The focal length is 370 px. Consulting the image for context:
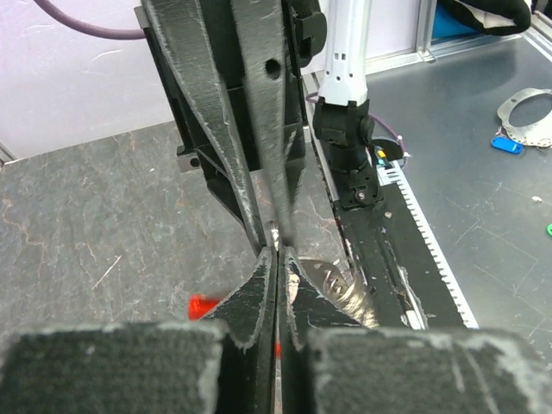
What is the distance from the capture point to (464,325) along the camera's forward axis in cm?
46.2

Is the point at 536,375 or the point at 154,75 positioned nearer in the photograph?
the point at 536,375

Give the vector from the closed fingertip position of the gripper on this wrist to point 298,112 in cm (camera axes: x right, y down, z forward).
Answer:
(1.2, -7.1, 5.6)

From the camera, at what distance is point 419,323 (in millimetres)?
476

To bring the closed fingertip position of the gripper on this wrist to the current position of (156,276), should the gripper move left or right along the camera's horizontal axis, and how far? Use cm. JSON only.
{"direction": "left", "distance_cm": 19.2}

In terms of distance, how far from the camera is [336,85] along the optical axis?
20.58 inches

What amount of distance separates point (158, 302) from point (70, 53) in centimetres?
54.0

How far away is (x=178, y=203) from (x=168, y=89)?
522mm

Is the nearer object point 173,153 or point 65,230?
point 65,230

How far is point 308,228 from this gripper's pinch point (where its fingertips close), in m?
0.455

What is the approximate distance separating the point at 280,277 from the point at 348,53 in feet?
1.496

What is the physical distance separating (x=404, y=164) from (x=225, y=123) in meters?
0.545

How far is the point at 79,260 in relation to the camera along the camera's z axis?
651 millimetres

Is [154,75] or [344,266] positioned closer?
[344,266]

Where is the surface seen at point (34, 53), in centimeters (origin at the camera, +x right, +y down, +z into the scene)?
(-47.8, -30.5, 74.0)

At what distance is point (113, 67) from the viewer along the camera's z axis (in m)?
0.785

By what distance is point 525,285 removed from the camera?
1.572 feet

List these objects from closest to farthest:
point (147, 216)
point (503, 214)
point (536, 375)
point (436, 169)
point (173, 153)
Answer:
point (536, 375)
point (503, 214)
point (436, 169)
point (147, 216)
point (173, 153)

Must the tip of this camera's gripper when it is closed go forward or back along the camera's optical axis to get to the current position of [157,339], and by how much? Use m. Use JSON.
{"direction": "back", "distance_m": 0.116}

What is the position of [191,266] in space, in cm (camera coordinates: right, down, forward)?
(-13.4, 9.4, 59.9)

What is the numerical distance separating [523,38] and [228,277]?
81.2cm

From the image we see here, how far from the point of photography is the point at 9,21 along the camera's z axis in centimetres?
69.3

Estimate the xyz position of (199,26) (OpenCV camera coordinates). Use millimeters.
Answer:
(-32, -77, 158)

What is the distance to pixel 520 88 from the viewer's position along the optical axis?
70.5cm

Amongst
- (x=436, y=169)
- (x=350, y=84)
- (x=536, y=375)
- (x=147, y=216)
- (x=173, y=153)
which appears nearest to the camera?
(x=536, y=375)

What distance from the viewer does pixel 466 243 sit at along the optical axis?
531 mm

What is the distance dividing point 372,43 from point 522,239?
1.741 feet
